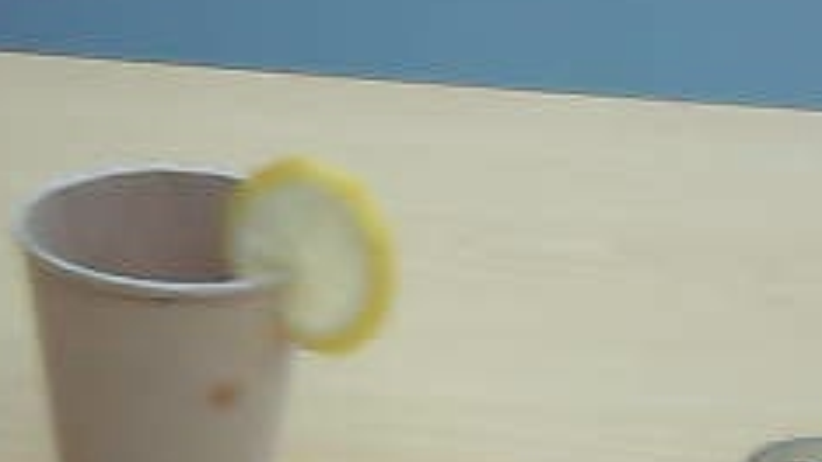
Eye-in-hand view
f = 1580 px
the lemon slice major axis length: 1.8in.
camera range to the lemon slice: 14.6in.
